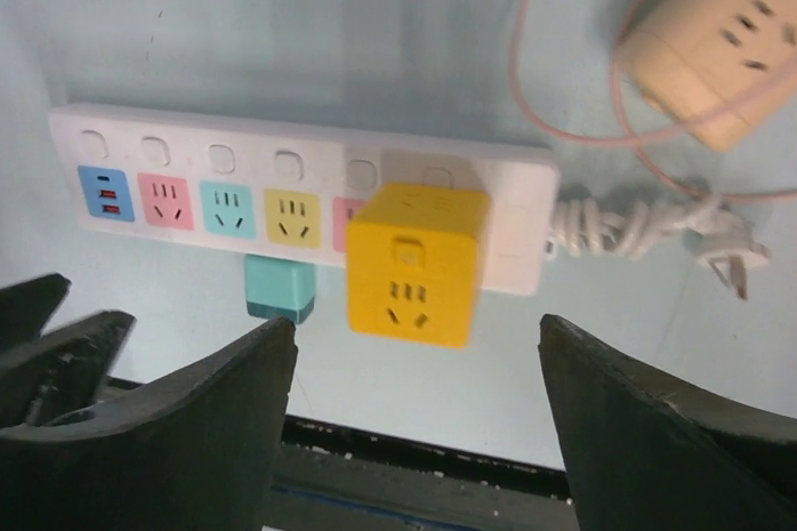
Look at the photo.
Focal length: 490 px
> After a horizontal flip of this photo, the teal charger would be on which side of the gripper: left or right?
right
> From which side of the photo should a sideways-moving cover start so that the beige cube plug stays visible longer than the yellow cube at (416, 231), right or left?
left
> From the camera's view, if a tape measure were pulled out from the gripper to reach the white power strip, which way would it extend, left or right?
left
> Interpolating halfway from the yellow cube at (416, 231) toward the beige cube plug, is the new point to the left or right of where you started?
right
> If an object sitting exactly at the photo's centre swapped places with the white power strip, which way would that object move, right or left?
left
